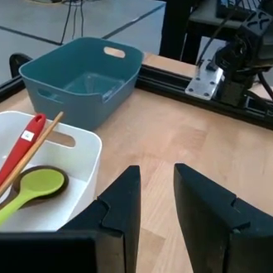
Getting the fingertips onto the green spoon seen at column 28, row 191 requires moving 0.117 metres left, 0.104 metres down and 0.144 metres forward.
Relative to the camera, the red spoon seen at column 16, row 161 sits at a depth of 0.275 metres.
